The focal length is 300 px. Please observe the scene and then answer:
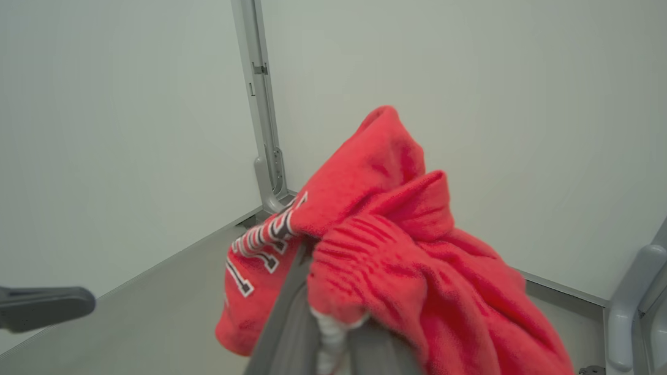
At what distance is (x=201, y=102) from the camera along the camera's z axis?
29.52 inches

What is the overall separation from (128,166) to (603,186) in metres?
0.972

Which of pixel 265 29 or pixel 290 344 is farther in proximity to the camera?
pixel 265 29

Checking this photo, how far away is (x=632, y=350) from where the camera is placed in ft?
1.762

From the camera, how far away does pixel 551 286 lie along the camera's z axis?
68.7 cm

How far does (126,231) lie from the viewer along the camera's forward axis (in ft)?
2.278

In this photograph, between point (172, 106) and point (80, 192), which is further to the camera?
point (172, 106)

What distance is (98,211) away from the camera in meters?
0.636

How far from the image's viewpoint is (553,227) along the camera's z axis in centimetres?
63.7

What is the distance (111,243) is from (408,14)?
0.838 metres

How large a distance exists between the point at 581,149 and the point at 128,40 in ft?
2.968

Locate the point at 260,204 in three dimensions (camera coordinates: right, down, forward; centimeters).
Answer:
(-24.7, 5.6, 100.3)

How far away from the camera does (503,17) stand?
548 mm

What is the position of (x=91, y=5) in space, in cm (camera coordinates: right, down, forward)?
(-44.7, -33.8, 53.0)

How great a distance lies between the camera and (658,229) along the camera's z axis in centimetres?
53.3

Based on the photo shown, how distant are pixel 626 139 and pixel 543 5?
27.0cm

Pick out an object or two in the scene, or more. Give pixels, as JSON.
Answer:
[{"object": "cloth", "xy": [416, 270]}]

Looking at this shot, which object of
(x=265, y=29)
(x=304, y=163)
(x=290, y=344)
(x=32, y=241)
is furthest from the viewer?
(x=304, y=163)
